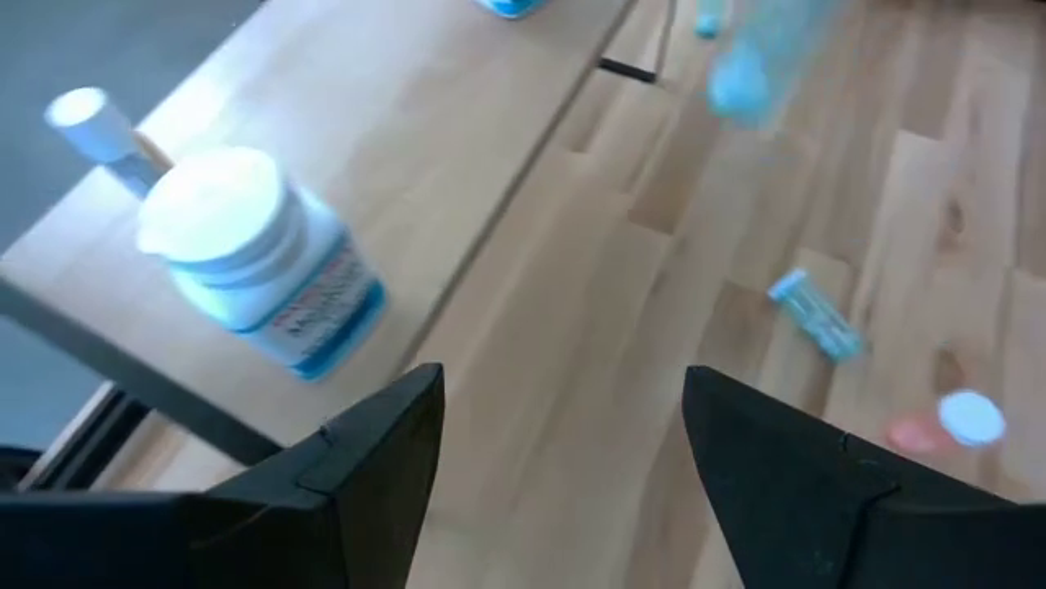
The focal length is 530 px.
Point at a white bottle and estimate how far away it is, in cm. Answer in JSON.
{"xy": [270, 270], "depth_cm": 14.9}
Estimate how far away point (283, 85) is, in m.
0.28
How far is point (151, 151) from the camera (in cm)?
20.4
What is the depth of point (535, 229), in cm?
40.8
